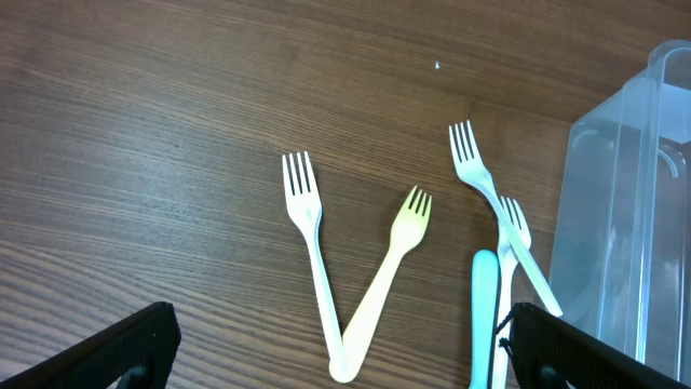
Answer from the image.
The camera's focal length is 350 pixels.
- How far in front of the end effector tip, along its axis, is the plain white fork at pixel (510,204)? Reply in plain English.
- Only counting the approach direction, the plain white fork at pixel (510,204) is forward of the fingertip plane by 19.3 centimetres.
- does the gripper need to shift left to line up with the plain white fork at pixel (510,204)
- no
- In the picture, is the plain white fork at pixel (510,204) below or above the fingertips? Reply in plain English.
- In the picture, the plain white fork at pixel (510,204) is above the fingertips.
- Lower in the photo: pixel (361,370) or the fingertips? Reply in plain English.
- Pixel (361,370) is lower in the photo.
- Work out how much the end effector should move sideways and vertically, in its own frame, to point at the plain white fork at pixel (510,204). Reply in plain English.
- To center the plain white fork at pixel (510,204) on the tool axis, the gripper moves 14.0 centimetres right and 6.6 centimetres down.
